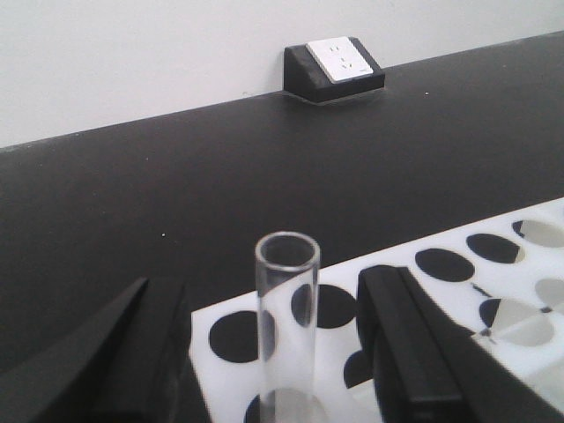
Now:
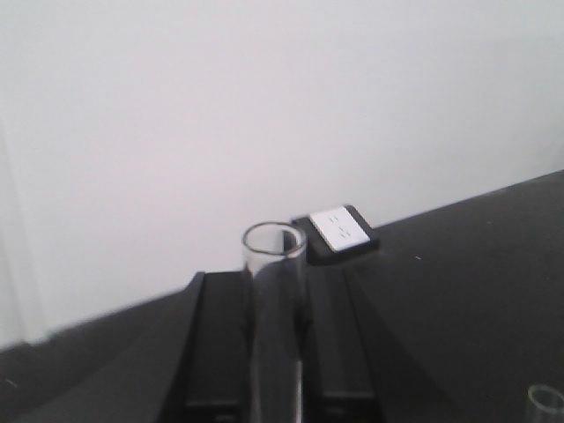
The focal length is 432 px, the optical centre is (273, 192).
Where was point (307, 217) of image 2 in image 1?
[306, 46]
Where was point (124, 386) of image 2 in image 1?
on the gripper
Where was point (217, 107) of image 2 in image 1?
out of view
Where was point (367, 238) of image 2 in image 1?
[370, 70]
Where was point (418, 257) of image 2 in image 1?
[427, 93]
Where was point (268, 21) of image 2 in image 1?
out of view
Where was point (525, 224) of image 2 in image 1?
[544, 68]
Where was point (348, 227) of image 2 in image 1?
[350, 58]
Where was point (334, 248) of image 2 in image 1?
[333, 80]
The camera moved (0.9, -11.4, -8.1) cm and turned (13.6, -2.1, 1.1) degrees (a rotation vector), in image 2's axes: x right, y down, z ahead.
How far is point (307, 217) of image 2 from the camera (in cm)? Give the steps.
Same point in image 1: (306, 46)
Lens distortion: small
Corrected for the turn = (306, 46) rotated by (-13.6, 2.1, -1.1) degrees = (318, 153)
Disparity in y = 153 − 217 = -64 px
Pixels from centre = 153 − 192 = -39 px
Depth = (focal length × move down − pixels from centre × move ahead) / disparity = (432 × (-11.4) − (-39) × (-8.1)) / (-64) = (-4924.8 − 315.9) / (-64) = -5240.7 / (-64) = 81.9 cm
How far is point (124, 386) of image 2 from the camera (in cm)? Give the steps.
Same point in image 1: it moves with the camera, so can't triangulate
Depth ≈ 7.2 cm
